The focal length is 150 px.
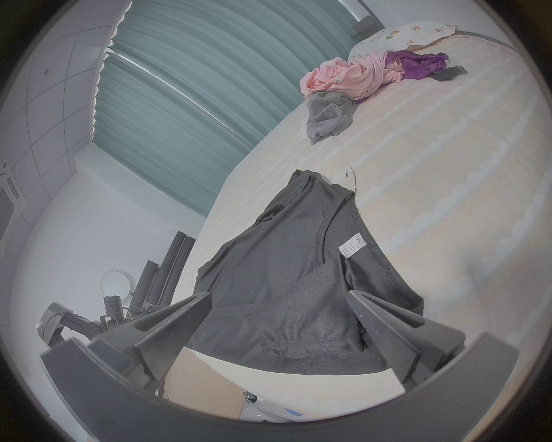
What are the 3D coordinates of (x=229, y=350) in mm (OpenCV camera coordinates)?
(-82, 229, 204)

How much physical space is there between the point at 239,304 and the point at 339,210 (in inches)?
9.83

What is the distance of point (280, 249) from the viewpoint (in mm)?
260

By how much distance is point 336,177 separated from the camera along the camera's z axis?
0.255 meters

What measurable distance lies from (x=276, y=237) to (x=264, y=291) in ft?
0.333

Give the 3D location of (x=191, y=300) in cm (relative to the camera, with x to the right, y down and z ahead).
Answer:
(-4.9, 4.7, 7.3)

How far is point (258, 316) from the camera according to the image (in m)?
0.197

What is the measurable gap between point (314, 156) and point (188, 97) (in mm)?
1690

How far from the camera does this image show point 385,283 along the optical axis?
11.9 cm

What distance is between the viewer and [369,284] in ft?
0.424

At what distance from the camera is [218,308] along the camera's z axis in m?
0.302

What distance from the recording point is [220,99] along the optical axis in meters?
1.166

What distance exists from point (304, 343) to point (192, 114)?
6.508 ft

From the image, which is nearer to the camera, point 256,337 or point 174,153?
point 256,337

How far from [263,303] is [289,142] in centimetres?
58.1

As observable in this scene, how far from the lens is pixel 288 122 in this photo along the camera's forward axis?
850 mm

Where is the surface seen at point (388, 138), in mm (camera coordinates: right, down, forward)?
(196, -143, 200)

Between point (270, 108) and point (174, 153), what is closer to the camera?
point (270, 108)

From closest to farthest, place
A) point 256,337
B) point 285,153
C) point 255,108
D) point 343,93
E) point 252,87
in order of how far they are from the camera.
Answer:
point 256,337 → point 343,93 → point 285,153 → point 252,87 → point 255,108

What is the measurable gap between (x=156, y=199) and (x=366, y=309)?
2.744 meters

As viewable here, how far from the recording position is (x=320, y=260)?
0.188 m

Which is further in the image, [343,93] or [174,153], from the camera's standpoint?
[174,153]

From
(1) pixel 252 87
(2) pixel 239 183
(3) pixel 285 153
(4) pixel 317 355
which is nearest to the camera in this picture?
(4) pixel 317 355
